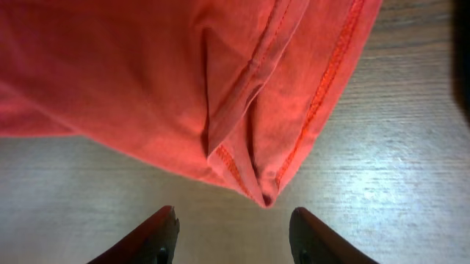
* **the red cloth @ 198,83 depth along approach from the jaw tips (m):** 0.067
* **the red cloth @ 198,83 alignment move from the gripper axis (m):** 0.020 left; 0.039 up
